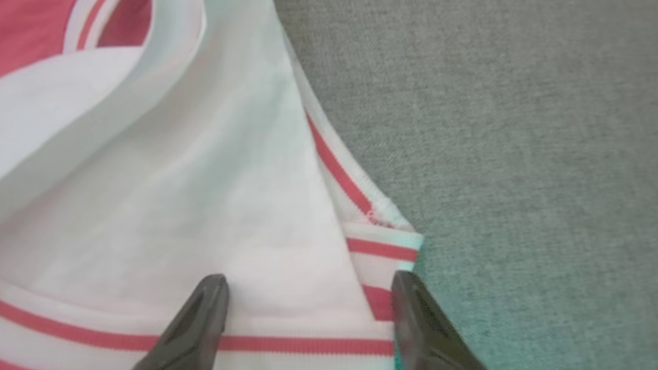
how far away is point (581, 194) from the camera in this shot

Estimated at 12.5 centimetres.

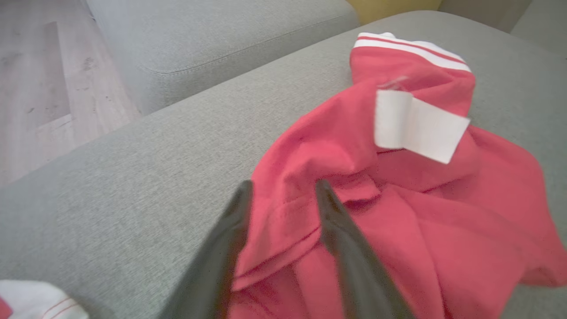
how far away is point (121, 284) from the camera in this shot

Estimated at 13.5 centimetres.

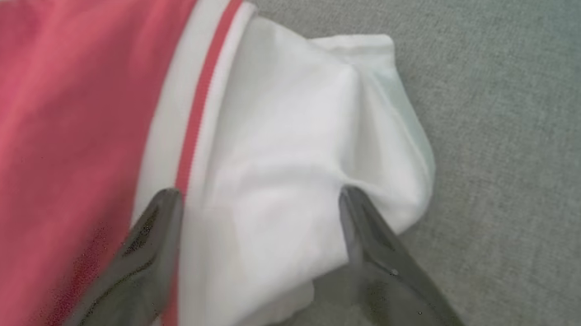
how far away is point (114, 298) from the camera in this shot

Estimated at 7.0 centimetres.

